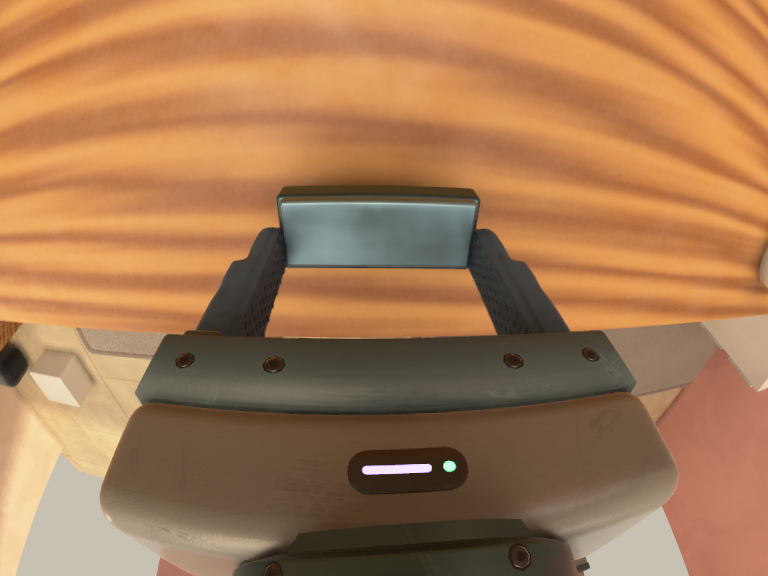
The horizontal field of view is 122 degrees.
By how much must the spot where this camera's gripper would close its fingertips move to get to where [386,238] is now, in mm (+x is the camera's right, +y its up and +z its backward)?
(4, 2, 7)

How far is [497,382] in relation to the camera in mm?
68

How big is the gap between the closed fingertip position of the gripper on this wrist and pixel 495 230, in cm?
9.6

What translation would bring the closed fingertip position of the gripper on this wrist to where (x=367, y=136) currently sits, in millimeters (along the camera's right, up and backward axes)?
(-6, 63, -22)

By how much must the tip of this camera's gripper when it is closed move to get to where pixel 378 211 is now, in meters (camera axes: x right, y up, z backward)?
(0.000, 0.013, 0.014)

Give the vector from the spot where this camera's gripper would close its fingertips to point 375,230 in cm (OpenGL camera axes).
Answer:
(-0.1, 0.6, 0.9)

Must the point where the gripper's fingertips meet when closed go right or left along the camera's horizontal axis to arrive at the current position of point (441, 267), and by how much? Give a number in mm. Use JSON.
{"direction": "right", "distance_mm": 30}

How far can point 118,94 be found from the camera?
0.497ft

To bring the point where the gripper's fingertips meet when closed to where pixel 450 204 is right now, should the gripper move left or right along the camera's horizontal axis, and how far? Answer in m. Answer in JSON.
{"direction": "right", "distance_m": 0.030}

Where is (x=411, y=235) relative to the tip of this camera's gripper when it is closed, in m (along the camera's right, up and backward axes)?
(0.014, 0.004, 0.007)

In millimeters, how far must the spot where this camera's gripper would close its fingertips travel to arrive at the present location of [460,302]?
111

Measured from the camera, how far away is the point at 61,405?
5.190ft

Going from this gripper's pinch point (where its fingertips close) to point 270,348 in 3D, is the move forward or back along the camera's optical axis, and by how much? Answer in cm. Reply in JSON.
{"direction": "back", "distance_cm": 8.8}

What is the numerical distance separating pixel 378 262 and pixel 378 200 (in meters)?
0.030

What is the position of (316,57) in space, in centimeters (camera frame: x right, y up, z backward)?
(-3.5, 11.8, -15.7)

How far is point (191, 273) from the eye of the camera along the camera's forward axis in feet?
0.742

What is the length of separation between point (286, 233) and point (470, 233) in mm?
81

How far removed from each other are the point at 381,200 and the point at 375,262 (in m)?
0.030

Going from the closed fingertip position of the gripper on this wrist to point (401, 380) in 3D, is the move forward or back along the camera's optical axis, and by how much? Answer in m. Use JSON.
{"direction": "back", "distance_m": 0.094}

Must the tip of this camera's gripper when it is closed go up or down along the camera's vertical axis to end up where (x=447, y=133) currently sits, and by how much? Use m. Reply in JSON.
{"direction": "up", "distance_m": 0.066}
